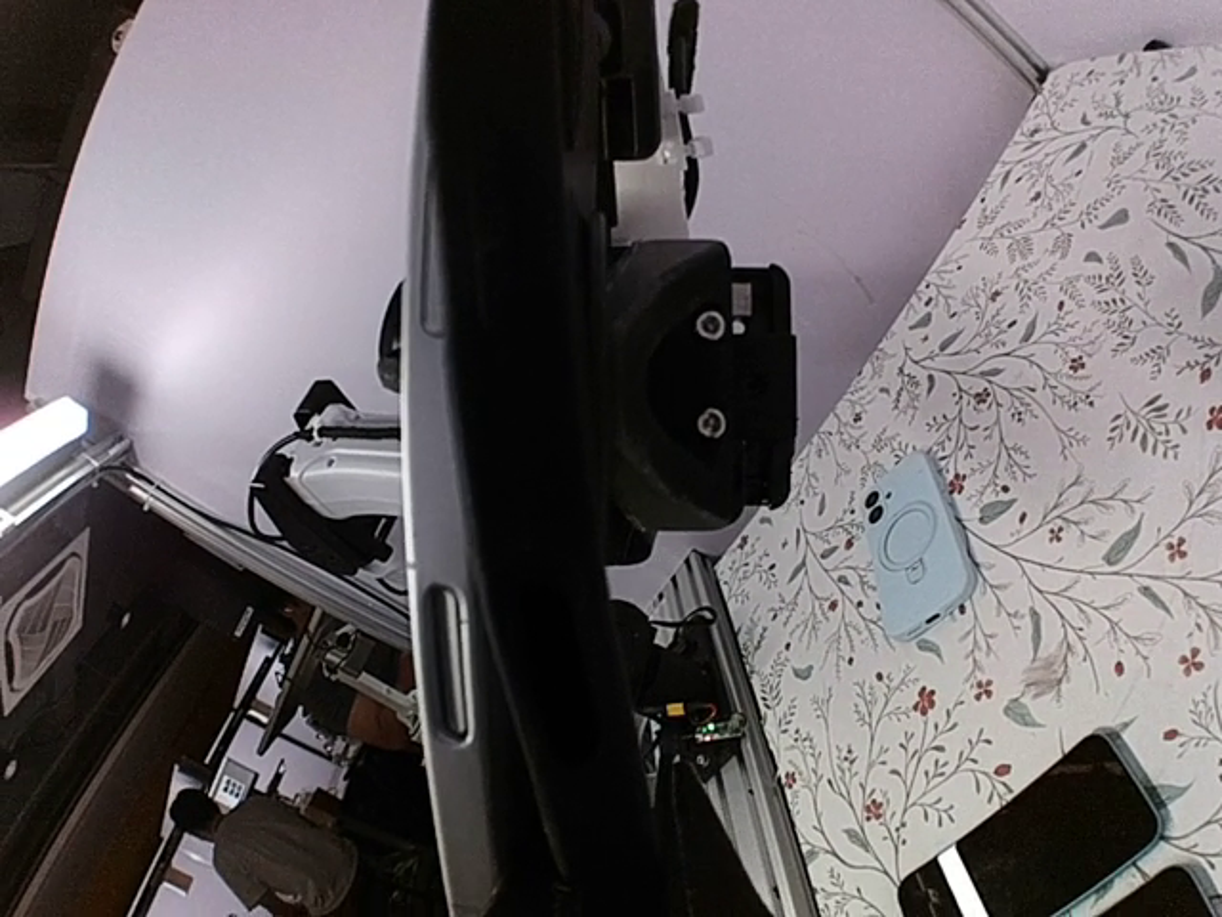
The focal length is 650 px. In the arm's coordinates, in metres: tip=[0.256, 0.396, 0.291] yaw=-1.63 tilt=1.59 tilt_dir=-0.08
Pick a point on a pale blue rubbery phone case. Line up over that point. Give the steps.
Pale blue rubbery phone case: at (919, 543)
Spot straight below the gripper: (1178, 910)
Gap right in the picture ≈ -0.002 m
Gap up in the picture ≈ 0.306 m
Picture right, in the arm's axes = (cos(yaw), sin(yaw)) = (cos(-1.63), sin(-1.63)) = (-0.059, -0.998)
Picture up, in the arm's axes = (-sin(yaw), cos(yaw)) = (0.998, -0.059)
Move = gap right × picture right + gap up × picture up = -0.002 × (-0.059, -0.998) + 0.306 × (0.998, -0.059) = (0.306, -0.016) m
Target = tip + move = (0.256, 0.396) + (0.306, -0.016) = (0.562, 0.380) m
Distance to move = √(0.306² + (-0.016)²) = 0.306 m
Already lined up (within 0.02 m)? 0.306 ≥ 0.02, so no
